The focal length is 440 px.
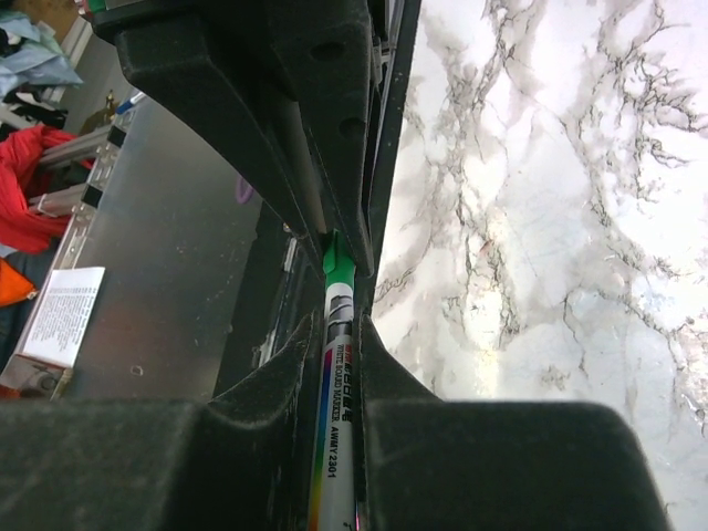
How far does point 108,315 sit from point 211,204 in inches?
8.09

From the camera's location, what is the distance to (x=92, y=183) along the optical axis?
0.74 meters

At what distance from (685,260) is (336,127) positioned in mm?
246

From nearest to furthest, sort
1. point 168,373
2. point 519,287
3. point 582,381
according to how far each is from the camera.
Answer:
point 582,381 → point 519,287 → point 168,373

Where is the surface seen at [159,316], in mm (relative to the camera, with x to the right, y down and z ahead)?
(-231, 58, 508)

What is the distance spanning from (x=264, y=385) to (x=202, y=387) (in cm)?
37.6

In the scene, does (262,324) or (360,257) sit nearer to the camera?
(360,257)

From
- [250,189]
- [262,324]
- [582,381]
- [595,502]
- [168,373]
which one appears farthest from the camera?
[250,189]

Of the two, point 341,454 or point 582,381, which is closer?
point 341,454

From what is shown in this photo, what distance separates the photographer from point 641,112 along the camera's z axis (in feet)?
1.00

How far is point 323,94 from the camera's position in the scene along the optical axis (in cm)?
11.3

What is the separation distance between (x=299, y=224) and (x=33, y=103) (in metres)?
2.01

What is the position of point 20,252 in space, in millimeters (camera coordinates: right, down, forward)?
(-741, -33, 945)

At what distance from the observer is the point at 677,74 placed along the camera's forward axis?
0.991 ft

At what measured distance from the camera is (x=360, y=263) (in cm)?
17.9

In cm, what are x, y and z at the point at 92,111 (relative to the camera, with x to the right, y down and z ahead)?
(-118.0, -69.8, 191.4)

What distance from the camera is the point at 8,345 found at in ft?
2.84

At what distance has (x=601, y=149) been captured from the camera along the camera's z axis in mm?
311

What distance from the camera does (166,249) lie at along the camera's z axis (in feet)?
1.81

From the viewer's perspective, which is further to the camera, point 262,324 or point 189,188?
point 189,188

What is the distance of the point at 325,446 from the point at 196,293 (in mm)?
426

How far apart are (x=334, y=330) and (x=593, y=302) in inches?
8.38

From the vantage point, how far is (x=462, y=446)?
34mm
